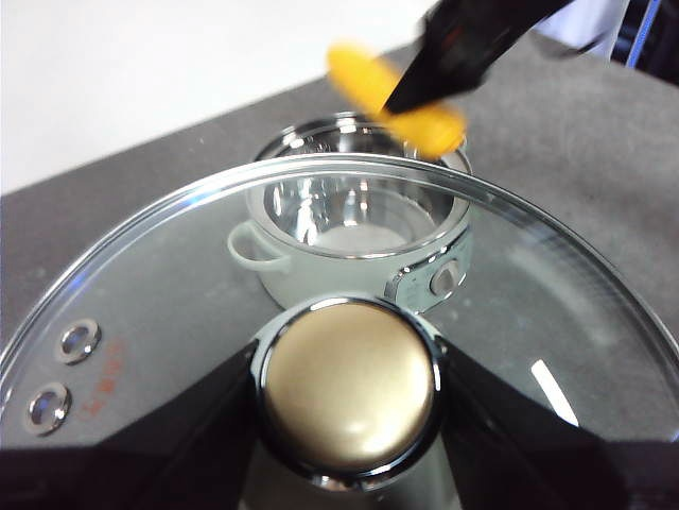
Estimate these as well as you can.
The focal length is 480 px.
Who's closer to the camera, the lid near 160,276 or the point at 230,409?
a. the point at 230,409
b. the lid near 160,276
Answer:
a. the point at 230,409
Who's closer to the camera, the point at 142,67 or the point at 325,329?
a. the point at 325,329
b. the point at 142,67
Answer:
a. the point at 325,329
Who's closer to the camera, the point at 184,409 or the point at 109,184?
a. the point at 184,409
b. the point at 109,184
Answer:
a. the point at 184,409
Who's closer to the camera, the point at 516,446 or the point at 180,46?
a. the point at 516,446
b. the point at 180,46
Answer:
a. the point at 516,446
